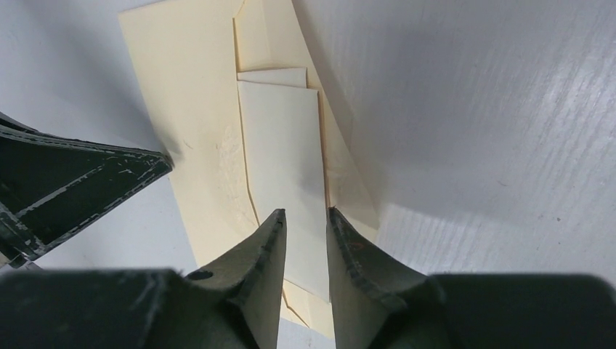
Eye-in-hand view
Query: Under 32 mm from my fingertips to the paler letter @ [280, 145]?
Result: No.
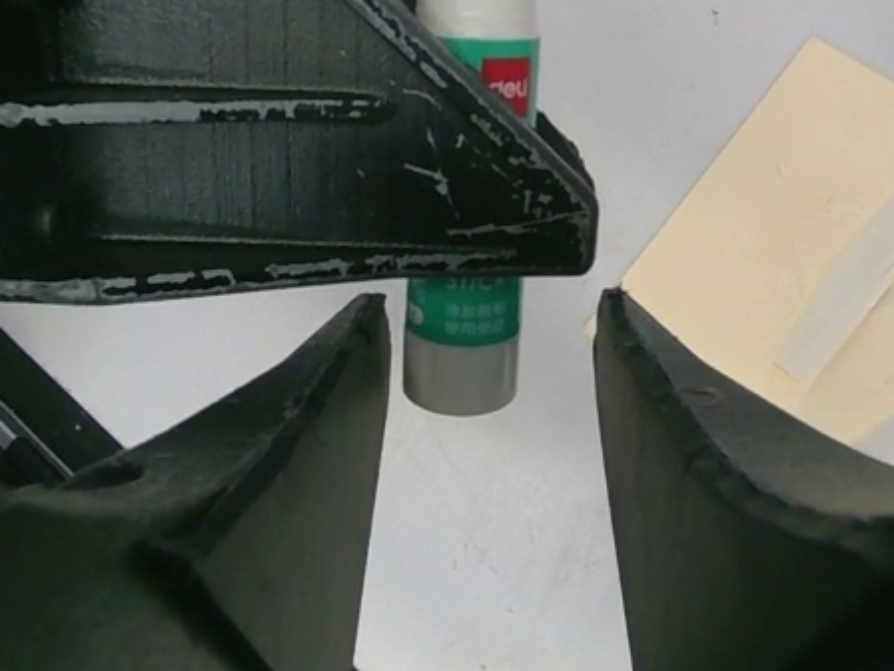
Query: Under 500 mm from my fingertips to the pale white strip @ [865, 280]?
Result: Yes.
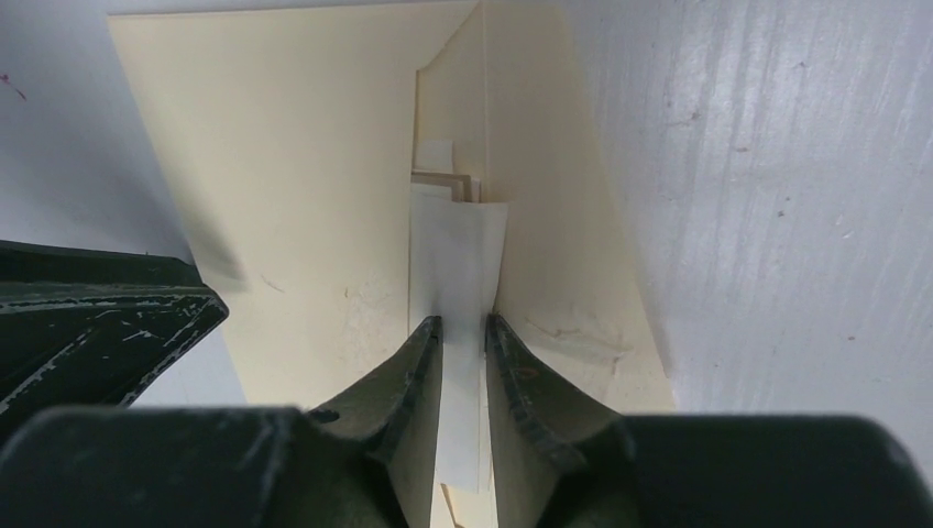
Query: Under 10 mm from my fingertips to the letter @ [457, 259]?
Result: No.
